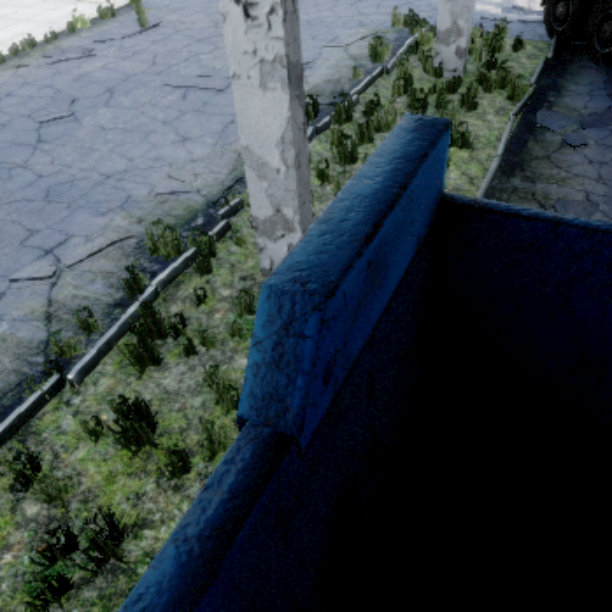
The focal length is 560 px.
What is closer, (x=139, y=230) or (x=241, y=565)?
(x=241, y=565)

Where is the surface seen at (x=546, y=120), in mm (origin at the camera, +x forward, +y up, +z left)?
(9429, 3108, -4053)

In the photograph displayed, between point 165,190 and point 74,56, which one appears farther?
point 74,56

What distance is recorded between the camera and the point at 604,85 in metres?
10.5

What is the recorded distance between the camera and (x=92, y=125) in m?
10.5

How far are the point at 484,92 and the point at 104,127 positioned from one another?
23.1 ft

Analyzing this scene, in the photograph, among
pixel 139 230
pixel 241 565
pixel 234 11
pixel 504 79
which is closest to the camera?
pixel 241 565

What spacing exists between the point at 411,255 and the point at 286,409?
856 millimetres

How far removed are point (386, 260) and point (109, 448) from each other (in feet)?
13.6

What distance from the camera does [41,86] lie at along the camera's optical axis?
40.0ft

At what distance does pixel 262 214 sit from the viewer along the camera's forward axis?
6.17m

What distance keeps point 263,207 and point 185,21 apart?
38.0 feet

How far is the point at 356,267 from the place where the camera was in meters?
1.48

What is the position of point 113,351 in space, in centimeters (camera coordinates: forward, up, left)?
(600, -50, 203)

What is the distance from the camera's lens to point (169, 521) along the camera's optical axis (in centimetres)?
447

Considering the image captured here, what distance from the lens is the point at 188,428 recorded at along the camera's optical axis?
516 cm

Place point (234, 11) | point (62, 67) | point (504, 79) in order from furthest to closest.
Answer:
point (62, 67)
point (504, 79)
point (234, 11)

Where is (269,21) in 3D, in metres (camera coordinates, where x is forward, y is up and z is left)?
(4.79, 2.36, 0.30)

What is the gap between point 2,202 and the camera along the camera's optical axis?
8.57 metres

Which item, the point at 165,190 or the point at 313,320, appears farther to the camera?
the point at 165,190

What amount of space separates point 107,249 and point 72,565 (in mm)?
4251

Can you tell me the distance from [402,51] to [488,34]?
195 centimetres

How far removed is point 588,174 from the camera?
8114mm
